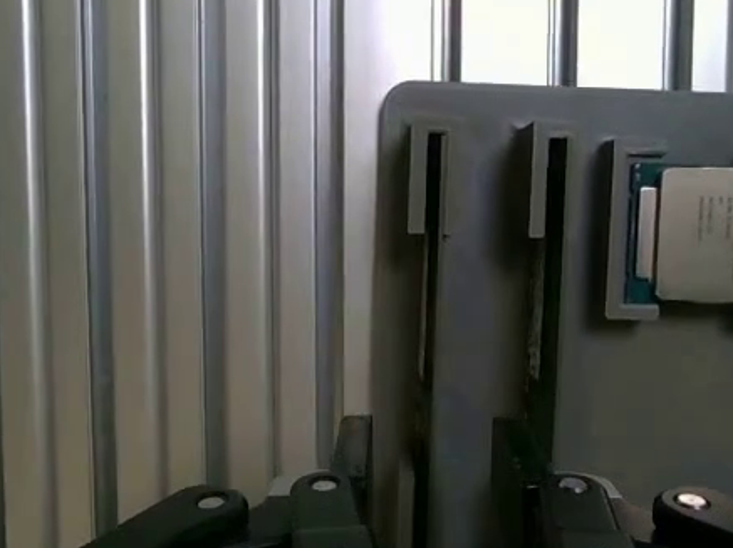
* **the CPU at x=707, y=235 distance from lens (centimetres):** 20.2
* **d(the CPU at x=707, y=235, the ram at x=430, y=300) (centimetres):** 8.9
* **the spot at pixel x=111, y=302 distance from lens (centimetres):** 23.2
